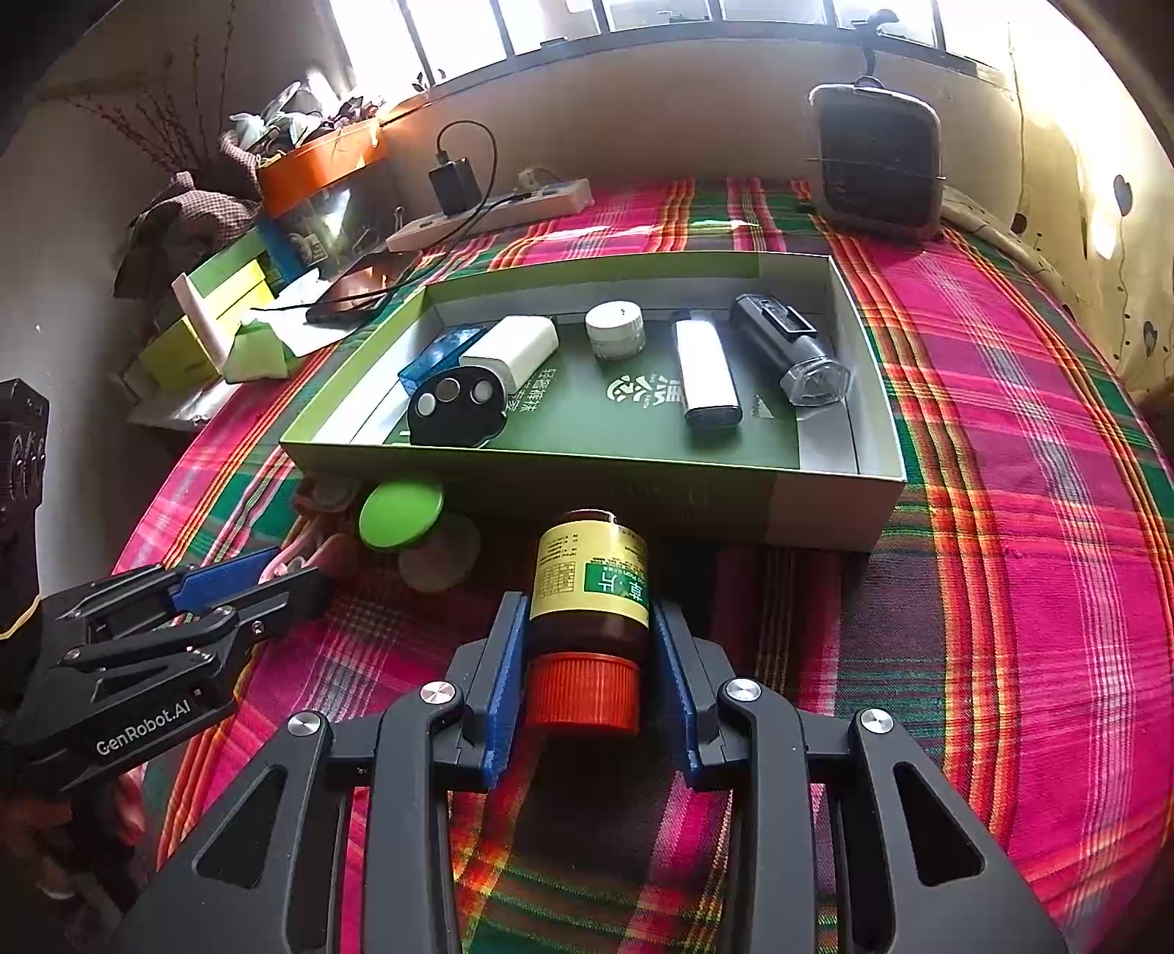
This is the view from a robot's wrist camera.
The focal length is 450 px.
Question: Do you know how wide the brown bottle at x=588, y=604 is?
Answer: About 2.9 cm, judging by the image.

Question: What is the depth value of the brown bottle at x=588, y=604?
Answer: I'd estimate 10.3 cm.

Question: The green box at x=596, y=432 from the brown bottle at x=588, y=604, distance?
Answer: Best guess: 9.2 cm.

